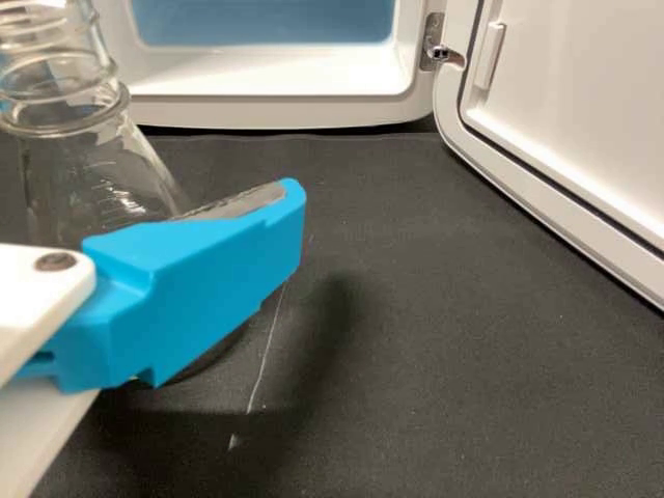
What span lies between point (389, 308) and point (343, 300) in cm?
2.2

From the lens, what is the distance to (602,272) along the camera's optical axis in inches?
9.24

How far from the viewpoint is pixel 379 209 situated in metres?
0.27

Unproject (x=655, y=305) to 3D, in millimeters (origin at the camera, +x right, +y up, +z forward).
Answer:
(156, -27, 217)

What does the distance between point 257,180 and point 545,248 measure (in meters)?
0.17

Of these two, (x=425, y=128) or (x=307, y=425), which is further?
(x=425, y=128)

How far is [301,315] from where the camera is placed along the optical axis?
0.21 meters

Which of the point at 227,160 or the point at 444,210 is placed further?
the point at 227,160

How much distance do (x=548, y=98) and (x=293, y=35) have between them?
0.24 metres

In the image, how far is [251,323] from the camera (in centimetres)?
21.0

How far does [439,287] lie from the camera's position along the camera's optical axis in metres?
0.23

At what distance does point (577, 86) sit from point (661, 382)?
0.446 feet

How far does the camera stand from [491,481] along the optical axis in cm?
16.1

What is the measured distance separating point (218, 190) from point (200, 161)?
0.120 feet

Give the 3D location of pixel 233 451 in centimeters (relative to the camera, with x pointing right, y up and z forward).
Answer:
(-3.5, -7.5, 16.8)

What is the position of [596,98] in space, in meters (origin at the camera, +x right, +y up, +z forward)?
(0.122, 0.069, 0.208)

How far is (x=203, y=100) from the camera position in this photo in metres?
0.31

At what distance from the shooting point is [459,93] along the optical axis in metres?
0.28

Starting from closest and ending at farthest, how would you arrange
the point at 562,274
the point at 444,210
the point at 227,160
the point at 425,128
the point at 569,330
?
the point at 569,330
the point at 562,274
the point at 444,210
the point at 227,160
the point at 425,128

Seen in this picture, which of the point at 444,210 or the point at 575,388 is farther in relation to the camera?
the point at 444,210

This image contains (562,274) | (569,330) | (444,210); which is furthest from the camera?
(444,210)

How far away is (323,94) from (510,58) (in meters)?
0.12

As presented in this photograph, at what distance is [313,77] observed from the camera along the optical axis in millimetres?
333
